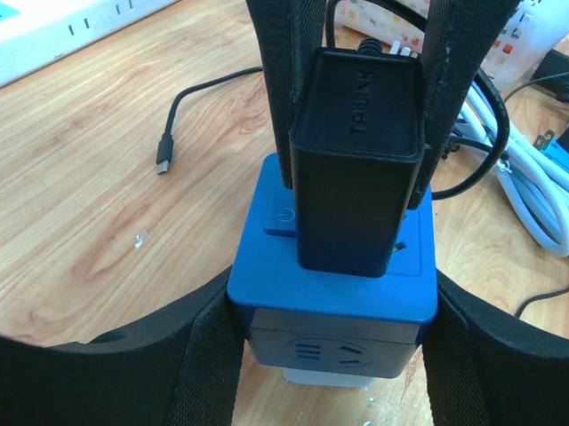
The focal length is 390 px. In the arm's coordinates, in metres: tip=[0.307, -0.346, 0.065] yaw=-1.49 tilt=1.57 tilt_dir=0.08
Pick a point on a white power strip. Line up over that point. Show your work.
White power strip: at (15, 35)
Spot straight below the gripper: (335, 264)
Error right in the picture ~ -0.202 m
Error up in the picture ~ 0.153 m
Picture right, in the arm's axes = (cos(yaw), sin(yaw)) = (cos(-1.49), sin(-1.49)) = (0.081, -0.997)
Picture up, in the arm's axes = (-sin(yaw), cos(yaw)) = (0.997, 0.081)
Move = error right * picture right + error up * picture up = -0.202 * (0.081, -0.997) + 0.153 * (0.997, 0.081) = (0.136, 0.214) m
New position = tip + move = (0.307, -0.346) + (0.136, 0.214) = (0.443, -0.132) m
Distance to move = sqrt(0.136**2 + 0.214**2) = 0.254 m
Lined up to begin with (within 0.02 m)? 0.254 >= 0.02, so no
